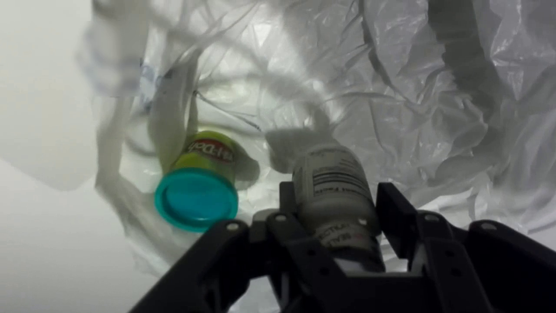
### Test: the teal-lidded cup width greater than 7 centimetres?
No.

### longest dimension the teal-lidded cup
In real life, the teal-lidded cup is about 6.5 centimetres long.

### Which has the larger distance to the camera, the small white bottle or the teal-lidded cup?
Of the small white bottle and the teal-lidded cup, the more remote from the camera is the teal-lidded cup.

